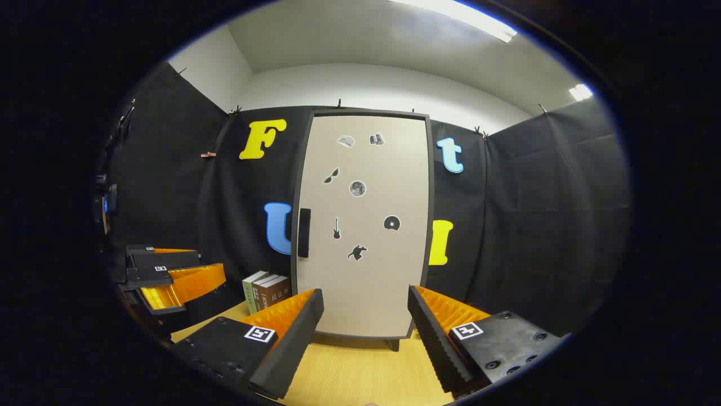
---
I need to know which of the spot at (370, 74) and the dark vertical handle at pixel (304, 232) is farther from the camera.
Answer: Probably the spot at (370, 74).
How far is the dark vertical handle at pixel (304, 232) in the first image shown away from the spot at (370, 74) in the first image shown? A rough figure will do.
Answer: Approximately 1.44 m.
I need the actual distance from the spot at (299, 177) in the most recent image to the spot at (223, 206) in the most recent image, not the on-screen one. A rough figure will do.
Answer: Roughly 0.80 m.
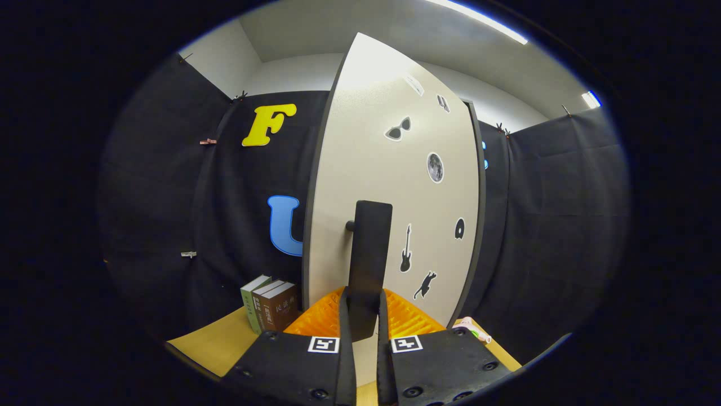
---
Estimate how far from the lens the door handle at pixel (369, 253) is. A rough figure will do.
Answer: 0.13 m, roughly.
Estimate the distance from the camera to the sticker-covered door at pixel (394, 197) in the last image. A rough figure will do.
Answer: Maybe 0.20 m.
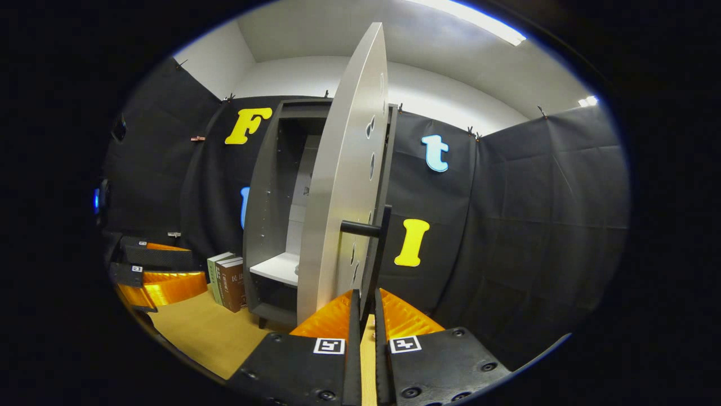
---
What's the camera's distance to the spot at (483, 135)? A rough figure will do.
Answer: It's 1.02 m away.
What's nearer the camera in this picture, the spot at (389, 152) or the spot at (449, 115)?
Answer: Should be the spot at (389, 152).
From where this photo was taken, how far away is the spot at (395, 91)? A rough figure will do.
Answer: 1.01 m or so.
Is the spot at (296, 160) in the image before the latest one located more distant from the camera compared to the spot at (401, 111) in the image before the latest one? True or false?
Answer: True.
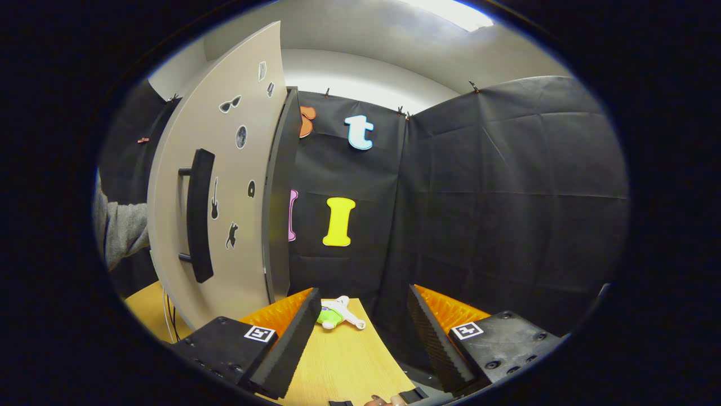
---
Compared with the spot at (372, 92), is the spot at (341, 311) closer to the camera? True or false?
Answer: True.
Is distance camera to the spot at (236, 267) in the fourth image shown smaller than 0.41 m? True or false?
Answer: True.
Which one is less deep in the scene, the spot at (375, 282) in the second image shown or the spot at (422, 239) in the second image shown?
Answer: The spot at (375, 282) in the second image shown, I think.
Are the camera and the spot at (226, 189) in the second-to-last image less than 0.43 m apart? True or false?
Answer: False.
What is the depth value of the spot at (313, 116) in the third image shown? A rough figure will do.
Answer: It's 0.46 m away.
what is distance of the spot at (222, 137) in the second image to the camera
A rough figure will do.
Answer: It's about 0.79 m away.
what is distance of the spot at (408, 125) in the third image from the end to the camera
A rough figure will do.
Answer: Estimated at 0.21 m.
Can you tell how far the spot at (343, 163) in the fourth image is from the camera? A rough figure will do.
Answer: It's 0.97 m away.
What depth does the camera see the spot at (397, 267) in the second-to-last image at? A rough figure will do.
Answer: It's about 0.94 m away.
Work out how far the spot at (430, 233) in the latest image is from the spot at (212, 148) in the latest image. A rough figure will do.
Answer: Somewhere around 0.87 m.
